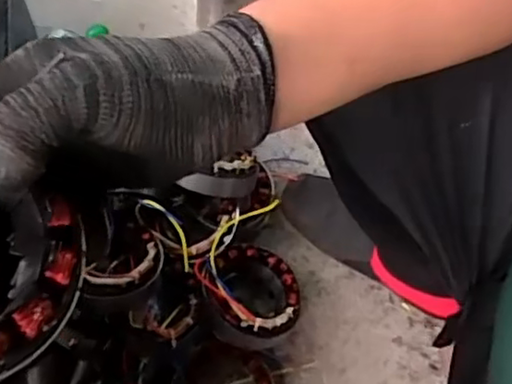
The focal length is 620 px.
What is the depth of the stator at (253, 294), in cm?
72.1
